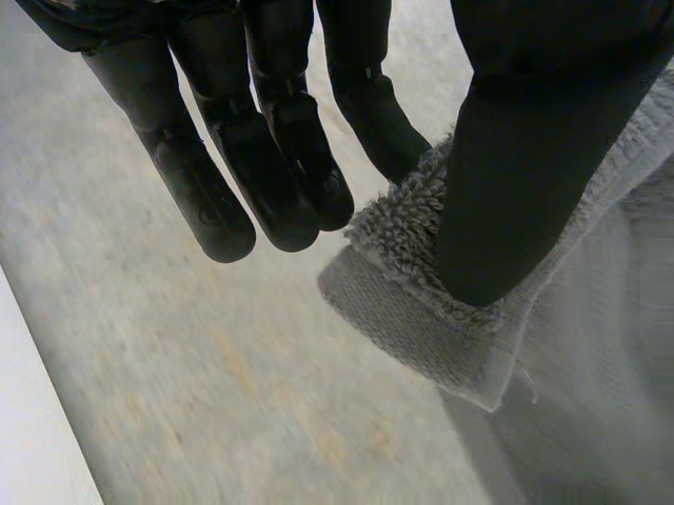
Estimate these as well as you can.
1. Depth ordering question: the point at (x=354, y=451) in front of the point at (x=444, y=97) relative to the camera?
(A) Yes (B) No
A
2. Which object has the greater depth, the point at (x=422, y=462) or the point at (x=65, y=198)?
(A) the point at (x=65, y=198) (B) the point at (x=422, y=462)
A
3. Estimate the distance that separates the point at (x=444, y=97) and the point at (x=38, y=459).
(A) 136 cm (B) 41 cm (C) 75 cm
C
4. What is the distance between the camera and the point at (x=324, y=387)?
(A) 29 cm (B) 53 cm (C) 16 cm (D) 9 cm
B
